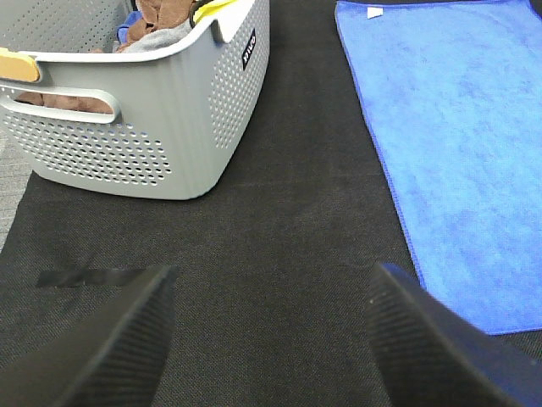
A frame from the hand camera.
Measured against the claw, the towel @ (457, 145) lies right.
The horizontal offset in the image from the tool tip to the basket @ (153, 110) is 3.8 in left.
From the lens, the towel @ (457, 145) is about 19.7 in away.
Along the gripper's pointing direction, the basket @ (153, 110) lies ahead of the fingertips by 10.2 in.
